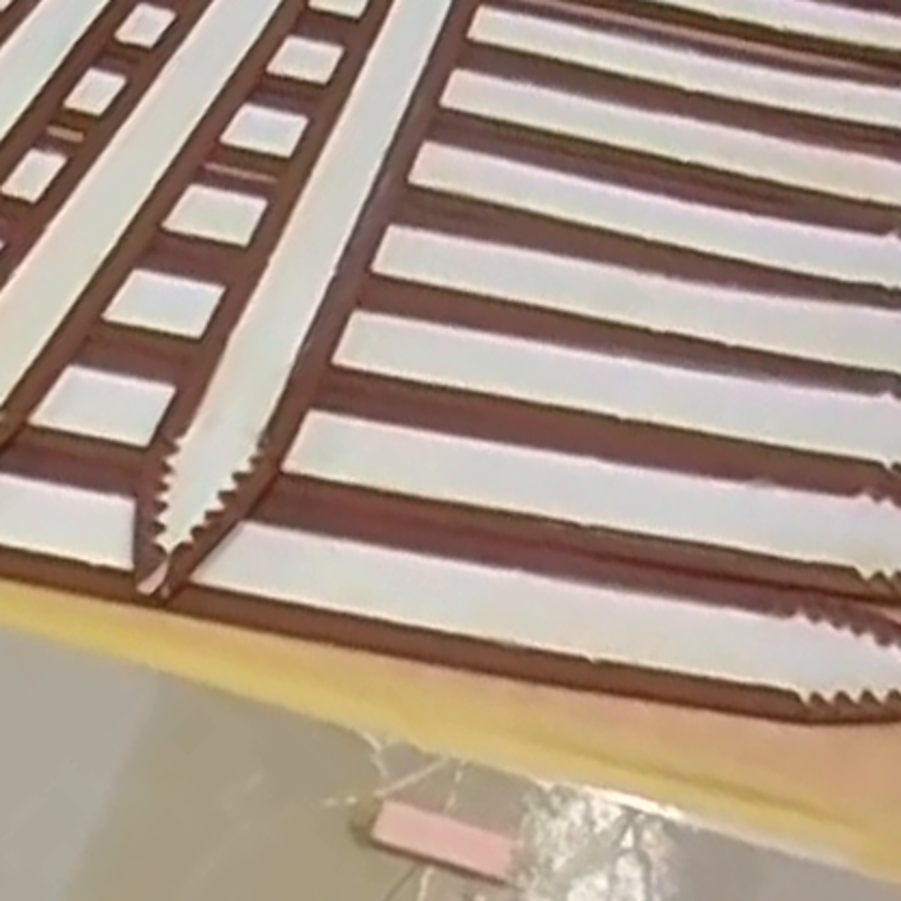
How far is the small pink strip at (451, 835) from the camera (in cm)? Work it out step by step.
Opposite edges: (372, 818), (515, 864)
Actual size: about 3.2 cm
Size in the image = sqrt((515 - 372)^2 + (864 - 818)^2) = 150 px
Focal length: about 1640 px
Depth = focal length * actual size / size in the image = 1640 * 3.2 / 150 = 35.0 cm
